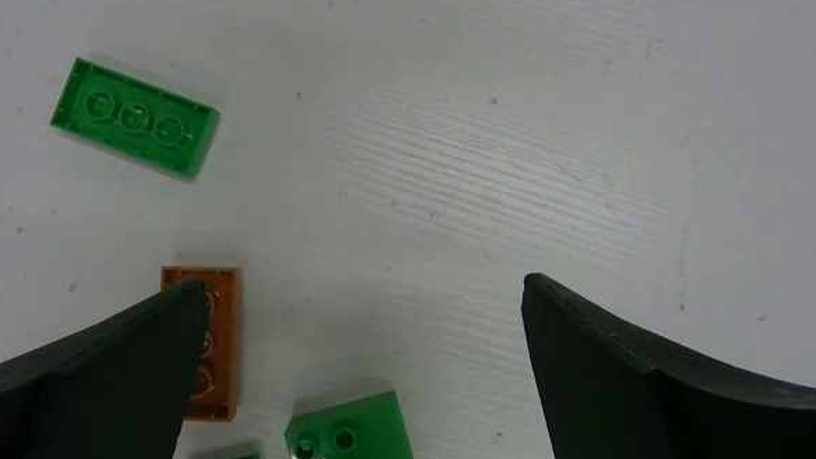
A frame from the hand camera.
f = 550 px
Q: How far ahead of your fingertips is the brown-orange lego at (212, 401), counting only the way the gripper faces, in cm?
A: 0.7 centimeters
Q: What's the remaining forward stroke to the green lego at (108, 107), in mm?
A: 106 millimeters
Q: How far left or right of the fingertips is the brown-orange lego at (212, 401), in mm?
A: left 66 millimeters
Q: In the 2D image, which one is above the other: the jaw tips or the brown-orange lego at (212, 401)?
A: the jaw tips
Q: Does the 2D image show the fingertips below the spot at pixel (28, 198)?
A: yes
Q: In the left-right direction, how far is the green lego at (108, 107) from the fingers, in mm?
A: left 112 millimeters
